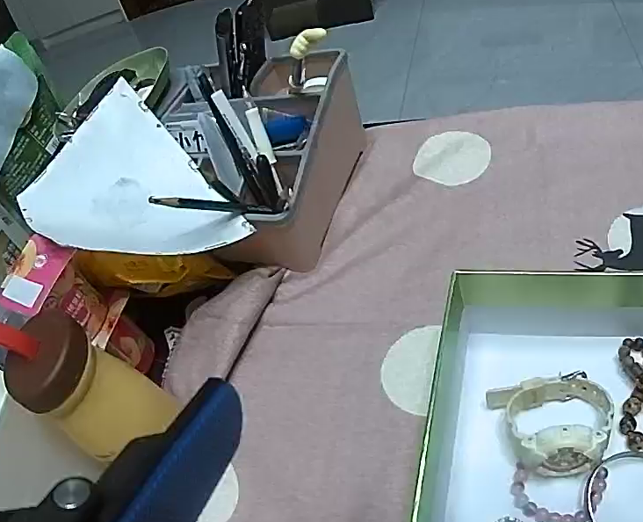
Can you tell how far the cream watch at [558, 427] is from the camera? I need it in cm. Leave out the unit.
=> 27.1
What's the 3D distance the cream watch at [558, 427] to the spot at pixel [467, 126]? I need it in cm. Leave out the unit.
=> 30.8
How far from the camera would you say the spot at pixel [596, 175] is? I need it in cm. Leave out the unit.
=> 40.6
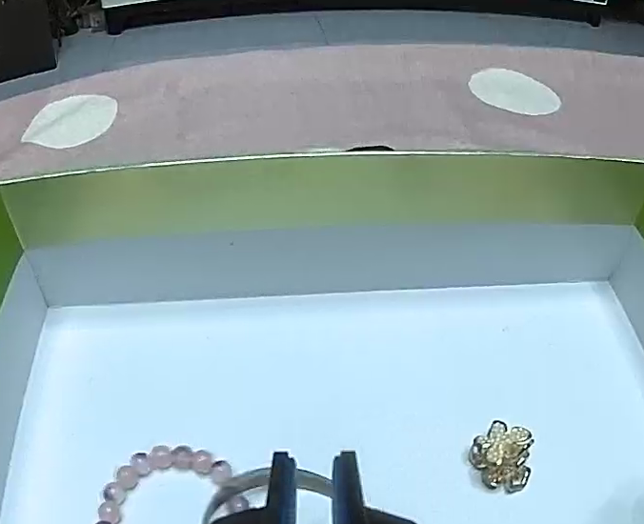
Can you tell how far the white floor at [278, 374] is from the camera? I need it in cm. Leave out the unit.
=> 22.5
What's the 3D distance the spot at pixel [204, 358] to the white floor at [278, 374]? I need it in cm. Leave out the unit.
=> 3.1
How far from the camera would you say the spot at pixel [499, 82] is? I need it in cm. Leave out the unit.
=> 42.7
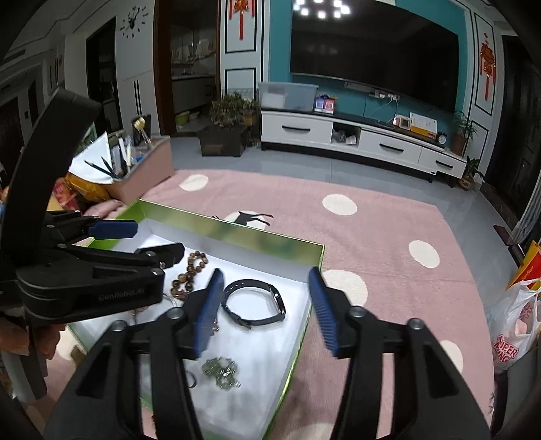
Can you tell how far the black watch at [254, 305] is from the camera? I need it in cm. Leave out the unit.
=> 23.1
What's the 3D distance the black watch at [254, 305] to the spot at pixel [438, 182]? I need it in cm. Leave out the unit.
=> 220.2
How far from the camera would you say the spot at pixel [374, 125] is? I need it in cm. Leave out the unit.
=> 142.5
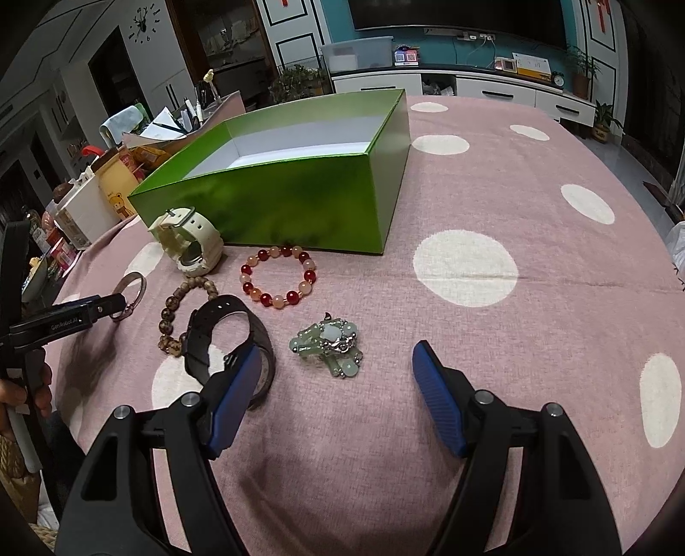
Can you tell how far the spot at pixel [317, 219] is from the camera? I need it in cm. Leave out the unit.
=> 16.9
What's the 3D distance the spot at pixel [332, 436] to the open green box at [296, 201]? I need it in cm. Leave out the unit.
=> 13.6
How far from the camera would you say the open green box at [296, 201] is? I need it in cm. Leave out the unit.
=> 16.1
